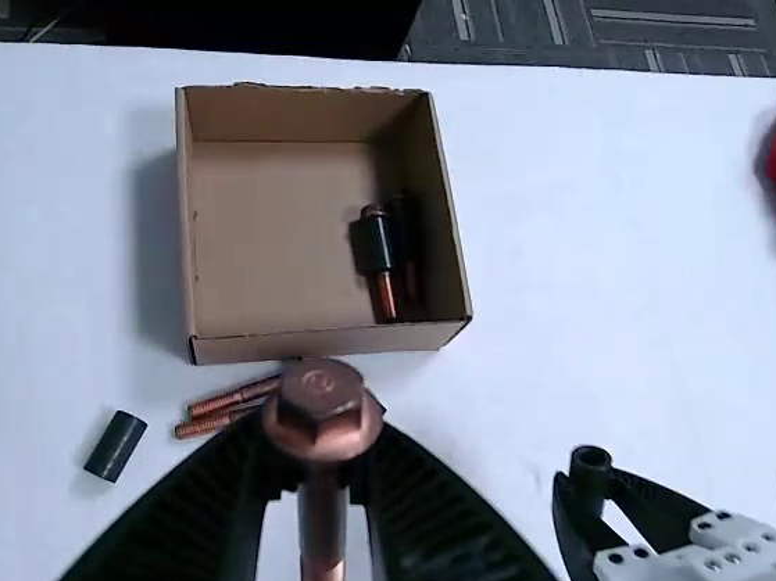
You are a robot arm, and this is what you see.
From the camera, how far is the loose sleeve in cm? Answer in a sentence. The loose sleeve is at a depth of 32.4 centimeters.
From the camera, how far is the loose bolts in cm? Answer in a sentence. The loose bolts are at a depth of 35.3 centimeters.
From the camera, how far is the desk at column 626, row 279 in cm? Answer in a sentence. The desk is at a depth of 43.5 centimeters.
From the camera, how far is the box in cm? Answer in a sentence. The box is at a depth of 41.2 centimeters.
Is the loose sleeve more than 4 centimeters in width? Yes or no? no
